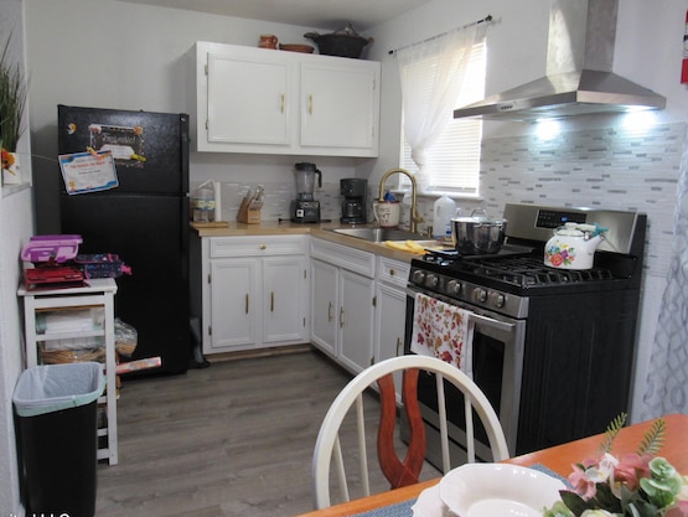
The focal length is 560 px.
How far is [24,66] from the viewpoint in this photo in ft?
9.43

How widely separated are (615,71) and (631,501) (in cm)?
222

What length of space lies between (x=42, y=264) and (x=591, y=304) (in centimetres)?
229

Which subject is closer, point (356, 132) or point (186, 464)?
point (186, 464)

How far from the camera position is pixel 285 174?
4.21 metres

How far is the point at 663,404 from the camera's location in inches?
81.2

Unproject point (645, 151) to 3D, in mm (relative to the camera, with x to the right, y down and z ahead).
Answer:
(1200, -425, 2203)

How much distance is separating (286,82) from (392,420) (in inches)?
121

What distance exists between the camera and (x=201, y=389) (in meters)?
3.25

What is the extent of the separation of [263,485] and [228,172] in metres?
2.40

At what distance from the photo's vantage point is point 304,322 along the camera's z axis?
387 centimetres

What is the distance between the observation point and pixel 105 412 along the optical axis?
2.45m

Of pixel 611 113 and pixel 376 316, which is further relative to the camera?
pixel 376 316

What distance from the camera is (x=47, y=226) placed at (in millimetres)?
3584

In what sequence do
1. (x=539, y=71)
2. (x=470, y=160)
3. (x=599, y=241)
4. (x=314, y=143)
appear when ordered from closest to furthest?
1. (x=599, y=241)
2. (x=539, y=71)
3. (x=470, y=160)
4. (x=314, y=143)

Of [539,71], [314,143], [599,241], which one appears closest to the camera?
[599,241]

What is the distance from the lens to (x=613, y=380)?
2188 mm

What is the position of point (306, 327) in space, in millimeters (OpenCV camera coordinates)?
(-259, 483, 3881)

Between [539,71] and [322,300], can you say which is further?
[322,300]

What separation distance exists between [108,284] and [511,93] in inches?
74.5

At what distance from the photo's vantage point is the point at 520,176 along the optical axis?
9.28 ft

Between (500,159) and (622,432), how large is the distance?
2.00 meters

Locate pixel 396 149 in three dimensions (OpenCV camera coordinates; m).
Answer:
(0.37, -0.77, 3.92)
